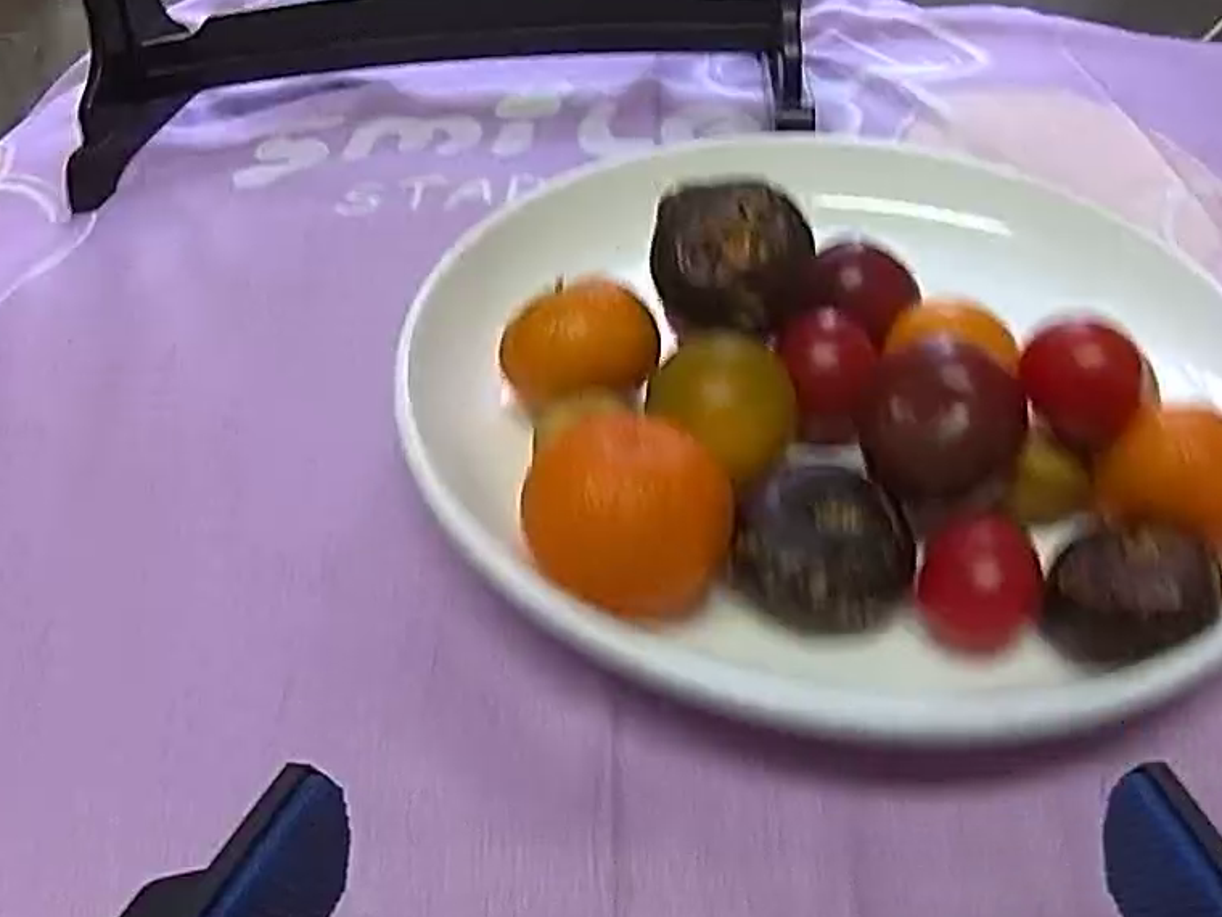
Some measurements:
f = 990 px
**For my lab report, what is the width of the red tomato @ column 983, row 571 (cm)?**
2.7

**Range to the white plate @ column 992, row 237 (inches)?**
13.3

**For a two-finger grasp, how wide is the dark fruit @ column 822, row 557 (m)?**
0.040

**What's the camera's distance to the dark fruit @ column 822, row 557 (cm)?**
21.2

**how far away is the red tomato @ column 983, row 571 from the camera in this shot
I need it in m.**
0.206

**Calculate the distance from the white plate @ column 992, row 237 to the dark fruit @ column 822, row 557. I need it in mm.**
183

